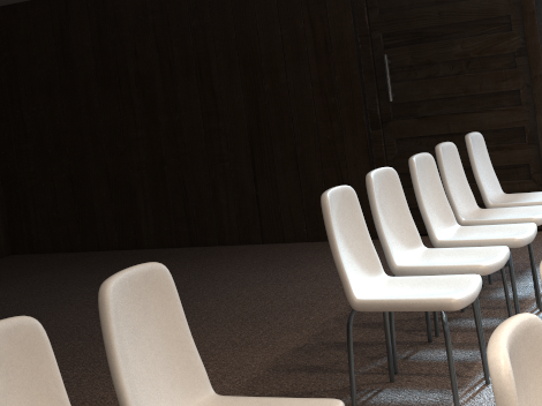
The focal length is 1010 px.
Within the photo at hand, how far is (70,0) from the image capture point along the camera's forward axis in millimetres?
9256

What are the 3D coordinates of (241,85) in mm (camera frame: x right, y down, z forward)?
(-254, -1009, 8657)

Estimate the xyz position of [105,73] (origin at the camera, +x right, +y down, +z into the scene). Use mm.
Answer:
(-1532, -1200, 9219)

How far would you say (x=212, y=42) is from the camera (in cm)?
870

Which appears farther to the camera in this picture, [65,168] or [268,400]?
[65,168]

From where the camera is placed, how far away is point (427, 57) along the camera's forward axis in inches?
314

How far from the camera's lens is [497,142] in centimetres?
789

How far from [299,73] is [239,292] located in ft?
7.55

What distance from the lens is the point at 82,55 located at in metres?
9.30

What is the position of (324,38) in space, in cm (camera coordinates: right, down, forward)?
(44, -135, 827)

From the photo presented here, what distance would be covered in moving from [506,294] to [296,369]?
1.05 m

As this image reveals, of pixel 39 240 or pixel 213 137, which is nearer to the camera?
pixel 213 137

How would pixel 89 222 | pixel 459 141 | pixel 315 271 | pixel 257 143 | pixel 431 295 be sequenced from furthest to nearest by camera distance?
pixel 89 222 > pixel 257 143 > pixel 459 141 > pixel 315 271 > pixel 431 295

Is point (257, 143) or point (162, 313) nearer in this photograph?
point (162, 313)

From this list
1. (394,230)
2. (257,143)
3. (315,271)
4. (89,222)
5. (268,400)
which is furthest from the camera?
(89,222)

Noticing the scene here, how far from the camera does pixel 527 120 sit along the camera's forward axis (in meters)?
7.75

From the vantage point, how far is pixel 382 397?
14.4ft

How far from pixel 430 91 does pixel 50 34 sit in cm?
371

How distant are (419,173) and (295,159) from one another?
323 cm

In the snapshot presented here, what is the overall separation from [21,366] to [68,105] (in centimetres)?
729

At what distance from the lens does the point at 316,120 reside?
8432 millimetres

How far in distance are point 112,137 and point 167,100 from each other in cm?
71

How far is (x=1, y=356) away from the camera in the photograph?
7.71ft
